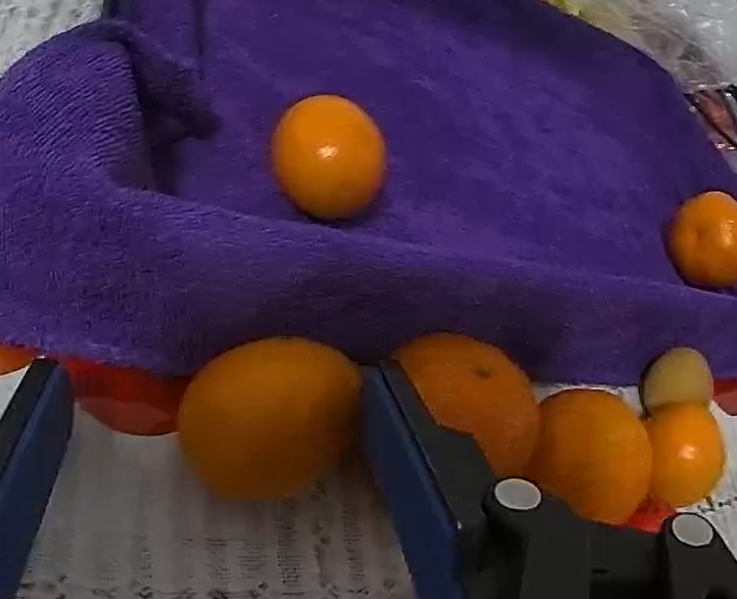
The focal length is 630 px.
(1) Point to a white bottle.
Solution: I can't answer that: there isn't a white bottle in the photo.
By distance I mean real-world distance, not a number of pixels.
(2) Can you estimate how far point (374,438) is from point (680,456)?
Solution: approx. 115 mm
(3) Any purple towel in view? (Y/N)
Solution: Y
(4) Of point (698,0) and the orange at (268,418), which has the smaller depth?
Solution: the orange at (268,418)
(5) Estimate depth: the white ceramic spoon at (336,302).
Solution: I can't spot any white ceramic spoon.
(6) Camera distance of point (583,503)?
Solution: approx. 143 mm
